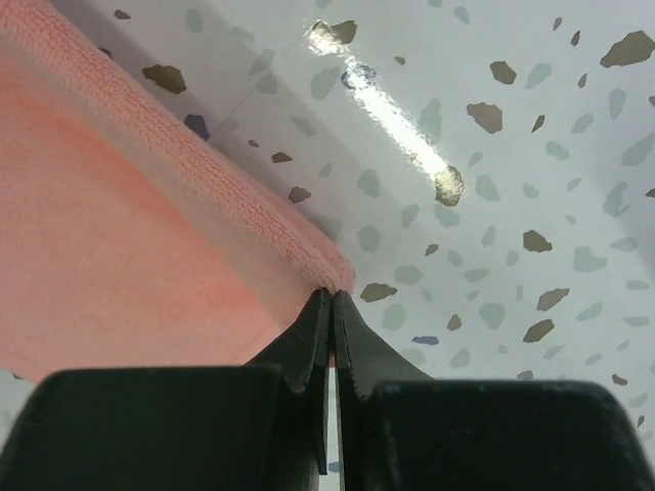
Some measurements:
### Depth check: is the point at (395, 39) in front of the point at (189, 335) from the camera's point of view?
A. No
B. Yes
B.

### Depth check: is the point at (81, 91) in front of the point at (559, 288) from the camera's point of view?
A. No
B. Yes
B.

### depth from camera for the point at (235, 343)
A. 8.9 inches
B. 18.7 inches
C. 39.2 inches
A.

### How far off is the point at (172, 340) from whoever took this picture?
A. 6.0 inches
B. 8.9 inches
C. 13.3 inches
B.

